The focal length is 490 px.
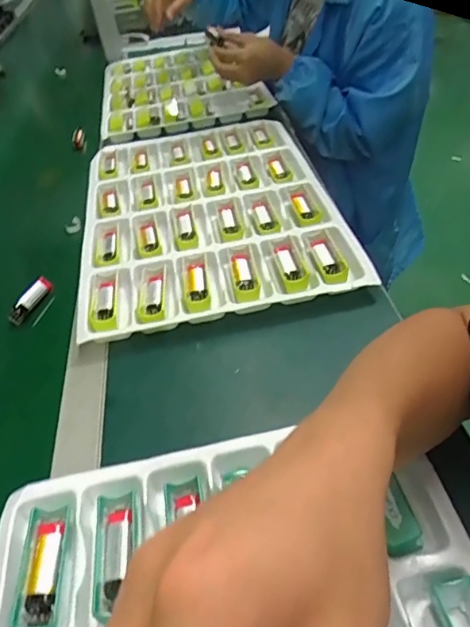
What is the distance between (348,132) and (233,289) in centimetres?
47.3

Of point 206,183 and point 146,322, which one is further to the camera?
point 206,183

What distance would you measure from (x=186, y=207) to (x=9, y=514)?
400 mm

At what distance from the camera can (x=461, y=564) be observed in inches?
11.94

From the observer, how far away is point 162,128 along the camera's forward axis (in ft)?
2.750

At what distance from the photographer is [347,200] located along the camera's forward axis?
1.051m

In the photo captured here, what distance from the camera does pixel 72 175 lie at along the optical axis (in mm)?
1007

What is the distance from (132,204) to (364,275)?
1.096 feet

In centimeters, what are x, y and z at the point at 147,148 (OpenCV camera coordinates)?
(-13.7, -25.7, 76.8)

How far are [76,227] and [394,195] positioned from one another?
26.36 inches

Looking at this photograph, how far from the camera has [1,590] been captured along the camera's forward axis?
0.327 m

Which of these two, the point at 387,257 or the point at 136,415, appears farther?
the point at 387,257

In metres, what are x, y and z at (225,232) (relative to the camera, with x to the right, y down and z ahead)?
(-0.011, -0.099, 0.602)

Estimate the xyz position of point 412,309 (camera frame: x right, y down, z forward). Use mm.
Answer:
(542, -13, 1506)

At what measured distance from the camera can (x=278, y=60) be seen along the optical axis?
2.719 feet

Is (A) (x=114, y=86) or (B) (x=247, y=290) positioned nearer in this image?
(B) (x=247, y=290)

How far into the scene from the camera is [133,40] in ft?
4.077

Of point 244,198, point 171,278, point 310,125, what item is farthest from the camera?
point 310,125

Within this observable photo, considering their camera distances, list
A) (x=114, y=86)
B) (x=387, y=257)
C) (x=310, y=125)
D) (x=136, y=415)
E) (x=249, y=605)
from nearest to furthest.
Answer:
(x=249, y=605) < (x=136, y=415) < (x=310, y=125) < (x=114, y=86) < (x=387, y=257)

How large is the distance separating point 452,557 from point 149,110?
0.822m

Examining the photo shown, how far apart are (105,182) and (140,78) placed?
0.422 metres

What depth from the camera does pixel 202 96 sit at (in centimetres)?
90.2

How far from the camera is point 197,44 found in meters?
1.108
